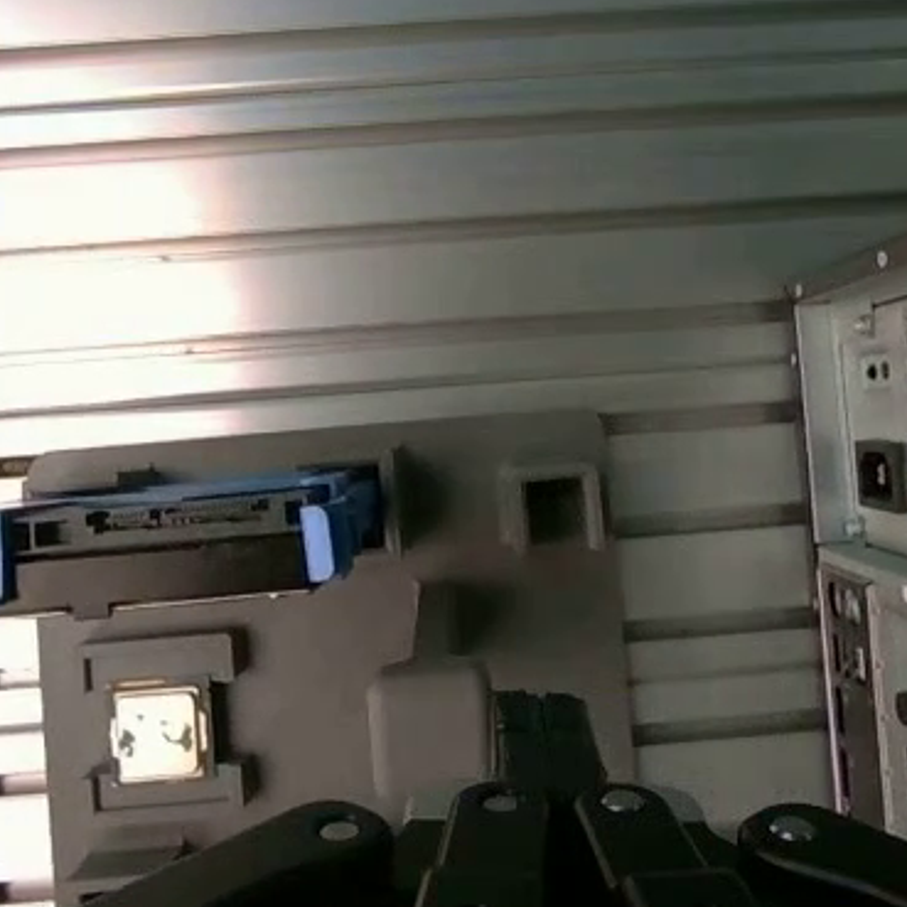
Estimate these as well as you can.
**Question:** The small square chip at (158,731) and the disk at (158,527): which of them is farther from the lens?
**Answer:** small square chip

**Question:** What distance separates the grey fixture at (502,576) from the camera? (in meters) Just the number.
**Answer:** 0.368

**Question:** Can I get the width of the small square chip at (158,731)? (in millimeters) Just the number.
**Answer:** 34

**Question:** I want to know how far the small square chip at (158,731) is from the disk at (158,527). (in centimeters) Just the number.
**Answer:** 16.5

